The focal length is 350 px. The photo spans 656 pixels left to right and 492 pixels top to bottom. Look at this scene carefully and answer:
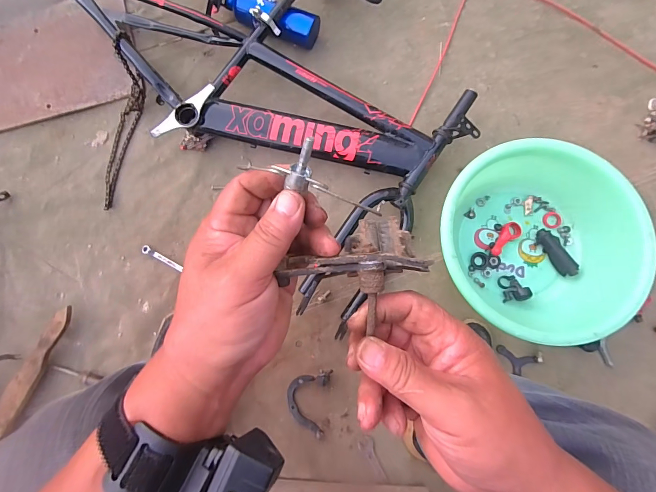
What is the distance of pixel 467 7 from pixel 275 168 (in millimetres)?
862

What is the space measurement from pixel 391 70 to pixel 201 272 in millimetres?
744

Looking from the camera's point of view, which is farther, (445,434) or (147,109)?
(147,109)

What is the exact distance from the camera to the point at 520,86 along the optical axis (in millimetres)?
763

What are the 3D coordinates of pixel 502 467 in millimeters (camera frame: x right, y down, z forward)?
(88, 111, 191)

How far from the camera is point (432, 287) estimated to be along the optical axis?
2.423ft

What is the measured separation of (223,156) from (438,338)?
66.3 centimetres

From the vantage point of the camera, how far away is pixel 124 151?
2.414ft

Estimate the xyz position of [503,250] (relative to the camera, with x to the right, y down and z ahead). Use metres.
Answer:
(0.358, 0.005, 0.735)

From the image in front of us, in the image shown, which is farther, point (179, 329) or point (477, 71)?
point (477, 71)

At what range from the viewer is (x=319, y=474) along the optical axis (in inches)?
27.47

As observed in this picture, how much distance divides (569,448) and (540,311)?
16.21 inches

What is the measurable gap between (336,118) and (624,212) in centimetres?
56.6

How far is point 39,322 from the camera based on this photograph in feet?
2.344

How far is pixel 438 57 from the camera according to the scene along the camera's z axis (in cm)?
78.2

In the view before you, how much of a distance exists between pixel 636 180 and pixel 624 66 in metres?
0.263

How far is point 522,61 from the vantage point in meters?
0.789

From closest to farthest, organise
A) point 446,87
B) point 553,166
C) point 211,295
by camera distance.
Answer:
1. point 211,295
2. point 553,166
3. point 446,87

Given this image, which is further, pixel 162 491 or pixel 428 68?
pixel 428 68

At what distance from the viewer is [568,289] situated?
691 mm

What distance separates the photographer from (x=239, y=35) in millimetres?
689

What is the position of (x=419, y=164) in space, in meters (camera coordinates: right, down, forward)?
(0.182, -0.167, 0.695)

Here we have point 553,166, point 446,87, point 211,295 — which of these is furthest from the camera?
point 446,87
